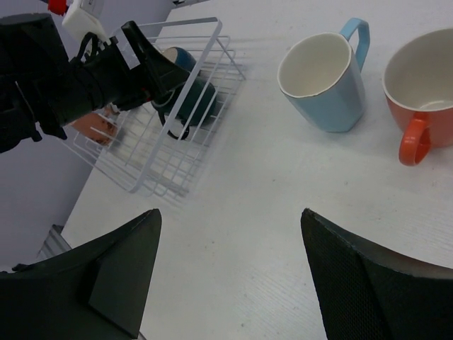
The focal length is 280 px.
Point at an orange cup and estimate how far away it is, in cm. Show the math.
Pixel: (417, 79)
Edges: (417, 37), (417, 163)
Span in pixels = 163 - 37 = 126 px
Physical span: about 11.5 cm
Distance from the camera = focal length * physical span / span in pixels = 280 * 11.5 / 126 = 25.6 cm
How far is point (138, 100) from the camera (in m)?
0.404
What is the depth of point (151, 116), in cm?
65.4
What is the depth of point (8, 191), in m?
0.661
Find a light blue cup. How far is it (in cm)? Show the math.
Pixel: (320, 79)
Edges: (318, 127), (325, 33)
Span in pixels = sqrt((325 - 318)^2 + (127 - 33)^2) = 94 px
Physical span: about 10.6 cm
Distance from the camera = focal length * physical span / span in pixels = 280 * 10.6 / 94 = 31.6 cm
